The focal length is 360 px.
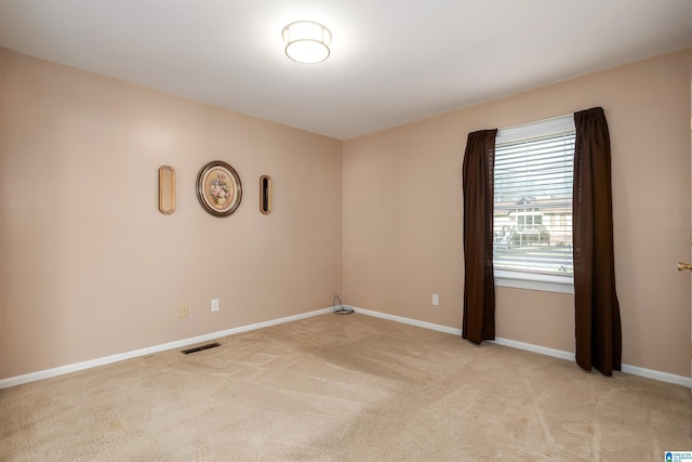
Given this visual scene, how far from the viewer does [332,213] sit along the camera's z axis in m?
5.06

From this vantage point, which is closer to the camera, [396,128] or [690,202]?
[690,202]

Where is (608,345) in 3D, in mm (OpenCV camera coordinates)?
(2037, 890, 2773)

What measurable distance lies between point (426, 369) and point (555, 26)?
2.65 m

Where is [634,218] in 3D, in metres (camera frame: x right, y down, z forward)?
(2.27, -0.10, 2.81)

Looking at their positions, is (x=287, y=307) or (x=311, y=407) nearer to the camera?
(x=311, y=407)

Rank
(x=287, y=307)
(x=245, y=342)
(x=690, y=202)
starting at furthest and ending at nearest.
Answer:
(x=287, y=307) > (x=245, y=342) > (x=690, y=202)

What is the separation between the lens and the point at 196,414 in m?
2.22

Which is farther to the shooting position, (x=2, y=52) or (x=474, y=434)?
(x=2, y=52)

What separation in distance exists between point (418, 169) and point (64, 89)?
3.46 meters

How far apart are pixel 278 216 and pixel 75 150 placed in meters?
2.09

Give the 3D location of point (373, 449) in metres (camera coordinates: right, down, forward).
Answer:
(0.14, 1.15, 1.87)

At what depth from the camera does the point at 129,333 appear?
3.19m

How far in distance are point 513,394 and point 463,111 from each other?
2791 millimetres

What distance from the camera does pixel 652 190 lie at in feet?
9.00

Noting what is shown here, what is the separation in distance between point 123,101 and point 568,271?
4228 millimetres

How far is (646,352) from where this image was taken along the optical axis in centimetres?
276

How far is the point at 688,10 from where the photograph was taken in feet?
7.07

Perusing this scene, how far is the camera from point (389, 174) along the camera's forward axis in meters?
4.59

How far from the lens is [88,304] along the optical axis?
2.97 metres

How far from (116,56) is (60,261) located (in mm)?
1660

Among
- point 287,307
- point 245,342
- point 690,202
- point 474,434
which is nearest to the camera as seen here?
point 474,434

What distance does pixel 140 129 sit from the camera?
3264mm
